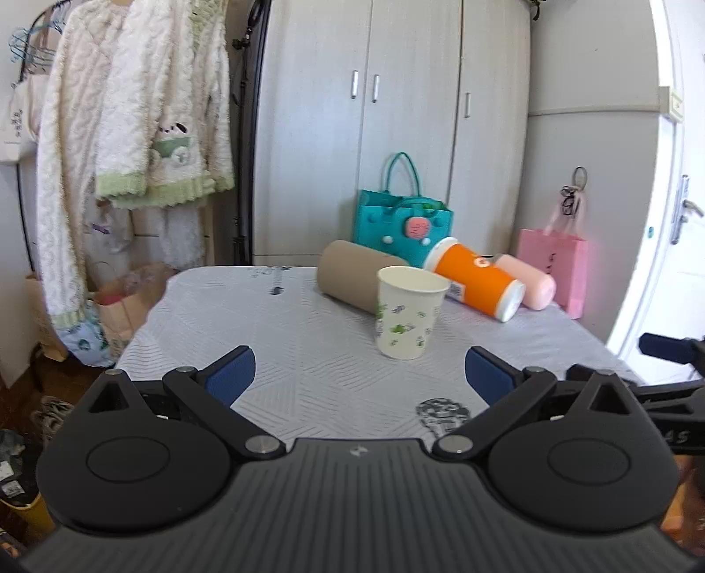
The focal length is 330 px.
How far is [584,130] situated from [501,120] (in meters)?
0.354

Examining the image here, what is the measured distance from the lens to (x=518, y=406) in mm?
72

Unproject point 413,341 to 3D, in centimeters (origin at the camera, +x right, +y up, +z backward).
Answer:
(5.6, -6.9, -31.4)

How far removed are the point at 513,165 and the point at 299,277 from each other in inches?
44.05

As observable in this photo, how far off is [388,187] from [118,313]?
0.955m

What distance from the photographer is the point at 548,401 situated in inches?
3.17

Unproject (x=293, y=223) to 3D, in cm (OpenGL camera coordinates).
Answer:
(-20.9, 15.9, -108.9)

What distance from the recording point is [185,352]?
289 millimetres

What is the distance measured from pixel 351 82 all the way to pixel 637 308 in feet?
3.837

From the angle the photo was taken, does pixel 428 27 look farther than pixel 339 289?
Yes

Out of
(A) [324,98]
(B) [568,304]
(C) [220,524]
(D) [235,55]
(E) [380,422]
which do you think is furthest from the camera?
(D) [235,55]

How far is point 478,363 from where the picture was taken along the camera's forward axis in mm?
123

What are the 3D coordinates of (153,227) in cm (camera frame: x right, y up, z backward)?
(-78.5, 17.0, -109.8)

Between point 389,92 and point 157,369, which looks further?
point 389,92

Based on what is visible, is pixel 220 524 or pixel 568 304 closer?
pixel 220 524

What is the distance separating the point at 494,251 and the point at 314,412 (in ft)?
4.179

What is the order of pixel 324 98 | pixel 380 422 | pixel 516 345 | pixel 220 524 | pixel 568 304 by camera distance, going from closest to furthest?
pixel 220 524 → pixel 380 422 → pixel 516 345 → pixel 568 304 → pixel 324 98

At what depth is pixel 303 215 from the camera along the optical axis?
108.8cm

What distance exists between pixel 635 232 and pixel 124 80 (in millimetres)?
1318

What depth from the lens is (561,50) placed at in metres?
0.873

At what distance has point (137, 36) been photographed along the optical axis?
1.418ft

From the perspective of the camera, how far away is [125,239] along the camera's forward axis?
105.4 cm

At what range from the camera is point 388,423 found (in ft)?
0.786
